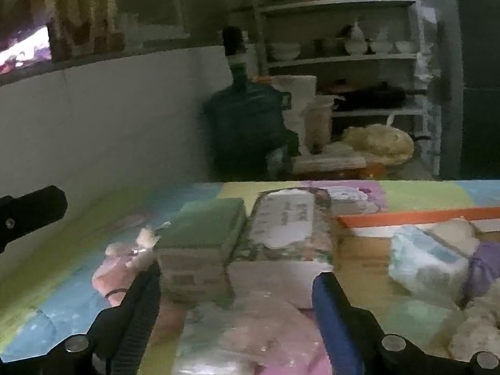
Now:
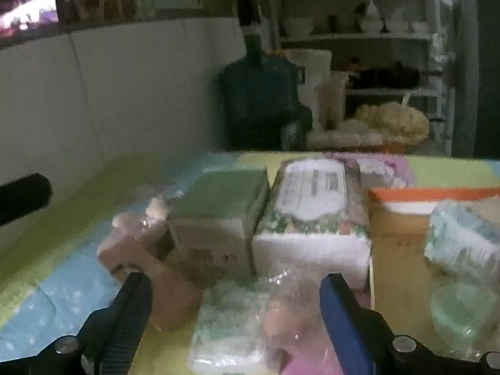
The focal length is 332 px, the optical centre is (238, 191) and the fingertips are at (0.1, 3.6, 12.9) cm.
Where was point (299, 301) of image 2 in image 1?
[269, 319]
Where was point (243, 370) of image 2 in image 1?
out of view
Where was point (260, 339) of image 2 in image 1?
[235, 352]
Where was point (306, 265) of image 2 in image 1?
[275, 287]
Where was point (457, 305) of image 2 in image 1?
[413, 322]
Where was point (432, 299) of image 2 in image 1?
[393, 316]
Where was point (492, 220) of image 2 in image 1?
[449, 241]
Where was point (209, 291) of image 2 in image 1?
[191, 312]
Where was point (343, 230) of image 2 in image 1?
[307, 257]
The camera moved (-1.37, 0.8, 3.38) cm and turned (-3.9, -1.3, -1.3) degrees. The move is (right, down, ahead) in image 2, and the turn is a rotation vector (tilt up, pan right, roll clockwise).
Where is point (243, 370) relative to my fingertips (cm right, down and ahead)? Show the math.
Match in image 1: out of view, so can't triangulate
Depth ≈ 18.3 cm
Right of the camera ≈ 0.3 cm
Down from the camera ≈ 11.0 cm
Offset = (right, down, depth) - fingertips = (0.3, 11.0, 18.3) - (0.1, 3.6, 12.9) = (0.2, 7.4, 5.4) cm
Between the fingers? no
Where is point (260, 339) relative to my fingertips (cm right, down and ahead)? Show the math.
Match in image 1: (235, 352)
Lens distortion: too large to triangulate
Depth ≈ 18.9 cm
Right of the camera ≈ 1.3 cm
Down from the camera ≈ 9.1 cm
Offset = (right, down, depth) - fingertips = (1.3, 9.1, 18.9) - (0.1, 3.6, 12.9) = (1.2, 5.5, 6.0) cm
Between the fingers? no
